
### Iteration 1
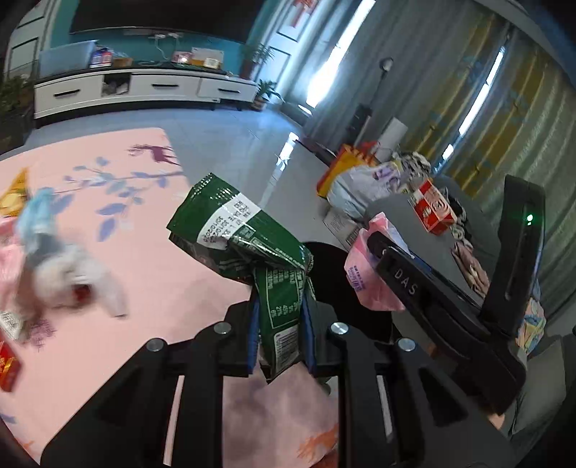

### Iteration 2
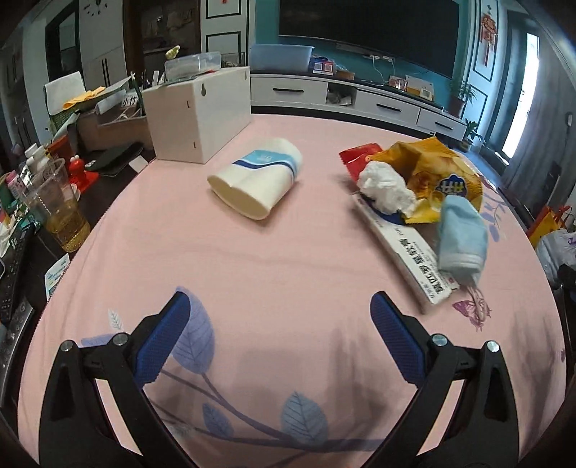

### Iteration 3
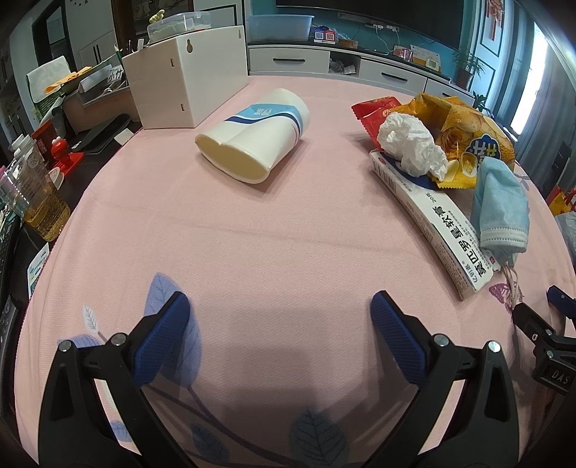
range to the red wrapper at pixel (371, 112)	182 millimetres.
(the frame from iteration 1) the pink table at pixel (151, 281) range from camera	223 millimetres.
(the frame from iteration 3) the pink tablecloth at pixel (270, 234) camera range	142 millimetres.
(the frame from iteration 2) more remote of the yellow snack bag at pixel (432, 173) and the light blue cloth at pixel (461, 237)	The yellow snack bag.
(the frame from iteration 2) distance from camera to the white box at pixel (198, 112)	235 millimetres.
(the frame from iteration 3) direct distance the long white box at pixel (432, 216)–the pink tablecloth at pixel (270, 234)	111 millimetres.
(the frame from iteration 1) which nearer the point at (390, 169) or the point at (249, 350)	The point at (249, 350).
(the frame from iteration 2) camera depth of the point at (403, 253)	164 millimetres.
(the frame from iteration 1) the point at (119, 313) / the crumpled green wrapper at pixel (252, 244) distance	200 millimetres.
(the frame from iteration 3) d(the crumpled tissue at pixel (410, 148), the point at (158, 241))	187 millimetres.
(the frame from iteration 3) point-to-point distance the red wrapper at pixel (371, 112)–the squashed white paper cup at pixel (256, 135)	124 millimetres.
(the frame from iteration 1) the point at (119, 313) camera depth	180 millimetres.
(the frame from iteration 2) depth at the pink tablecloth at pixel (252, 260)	183 millimetres.
